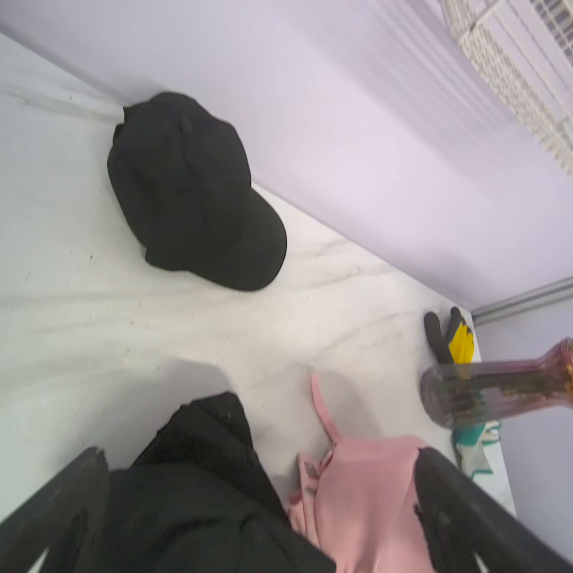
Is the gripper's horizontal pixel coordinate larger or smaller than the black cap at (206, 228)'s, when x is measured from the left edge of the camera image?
larger

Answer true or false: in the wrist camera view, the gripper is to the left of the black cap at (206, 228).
false

